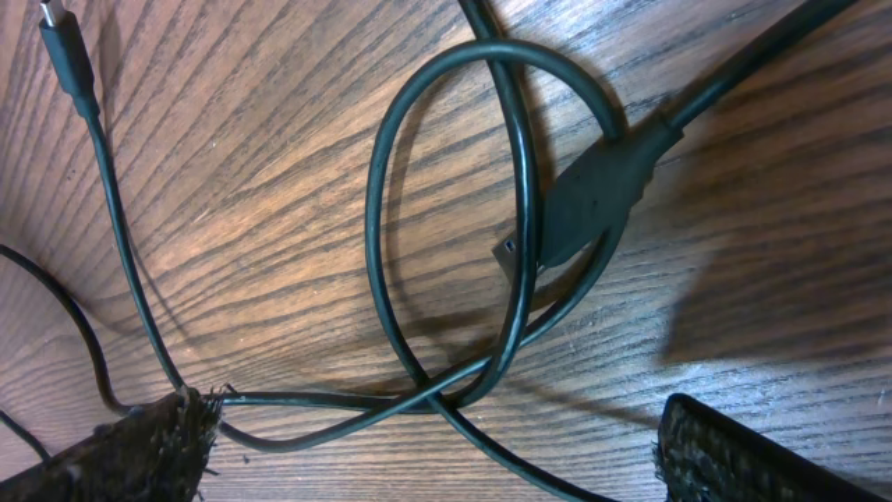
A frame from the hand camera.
Input: I need the offset from my fingertips to the black plug located at (60,28) along my own left/right, up/down and forward/back axes. Answer in inches. Answer in JSON. Positive means left and up and forward.
Output: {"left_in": 4.5, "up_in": 3.0, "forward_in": 3.0}
